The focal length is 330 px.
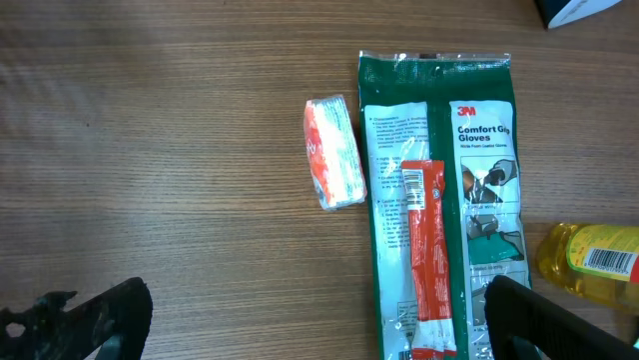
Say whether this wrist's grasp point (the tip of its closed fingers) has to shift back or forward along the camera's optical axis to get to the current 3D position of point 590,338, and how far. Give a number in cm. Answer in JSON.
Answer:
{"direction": "back", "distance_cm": 3.7}

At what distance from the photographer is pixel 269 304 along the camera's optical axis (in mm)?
248

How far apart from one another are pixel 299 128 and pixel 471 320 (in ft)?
0.662

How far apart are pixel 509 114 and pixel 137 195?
308 millimetres

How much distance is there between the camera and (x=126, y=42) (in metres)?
0.254

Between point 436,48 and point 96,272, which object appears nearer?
point 96,272

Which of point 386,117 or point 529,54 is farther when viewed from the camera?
point 529,54

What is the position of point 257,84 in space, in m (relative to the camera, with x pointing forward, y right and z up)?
(0.263, -0.052, 0.078)

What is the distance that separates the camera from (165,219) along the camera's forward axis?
24.5cm

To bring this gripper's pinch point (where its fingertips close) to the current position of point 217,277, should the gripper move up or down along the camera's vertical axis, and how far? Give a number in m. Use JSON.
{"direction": "down", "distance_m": 0.040}

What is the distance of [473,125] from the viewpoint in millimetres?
263

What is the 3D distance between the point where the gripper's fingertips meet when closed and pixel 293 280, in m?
0.164

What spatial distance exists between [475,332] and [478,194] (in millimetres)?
107

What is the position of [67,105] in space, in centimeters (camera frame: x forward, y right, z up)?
(24.5, -19.4, 5.8)

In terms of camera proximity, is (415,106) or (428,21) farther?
(428,21)

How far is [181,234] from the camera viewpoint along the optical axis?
246 millimetres

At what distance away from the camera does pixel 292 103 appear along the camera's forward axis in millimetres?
265

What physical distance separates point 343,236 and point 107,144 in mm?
196

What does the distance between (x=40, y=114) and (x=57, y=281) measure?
125 millimetres

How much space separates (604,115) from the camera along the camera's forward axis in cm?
29.7

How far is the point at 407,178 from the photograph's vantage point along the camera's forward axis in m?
0.252

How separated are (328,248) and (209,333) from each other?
0.360 ft

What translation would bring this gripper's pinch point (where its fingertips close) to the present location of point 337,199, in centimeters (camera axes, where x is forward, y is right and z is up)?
(11.2, 1.2, 2.2)

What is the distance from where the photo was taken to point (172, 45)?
0.258 metres

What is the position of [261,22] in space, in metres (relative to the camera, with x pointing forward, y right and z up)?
(0.268, -0.050, 0.131)
